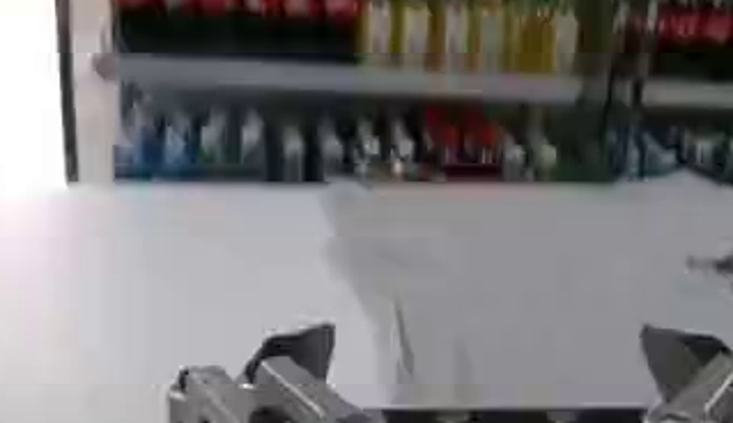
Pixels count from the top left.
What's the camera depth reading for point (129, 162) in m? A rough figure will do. 1.4 m
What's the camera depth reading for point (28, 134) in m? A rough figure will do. 2.0 m
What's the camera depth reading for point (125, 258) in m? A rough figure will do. 0.5 m
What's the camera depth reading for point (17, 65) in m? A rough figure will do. 1.9 m
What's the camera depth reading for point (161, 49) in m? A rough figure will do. 1.4 m
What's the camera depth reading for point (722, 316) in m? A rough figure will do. 0.5 m
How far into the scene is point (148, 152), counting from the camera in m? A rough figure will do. 1.4 m
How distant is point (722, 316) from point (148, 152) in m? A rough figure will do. 1.2 m
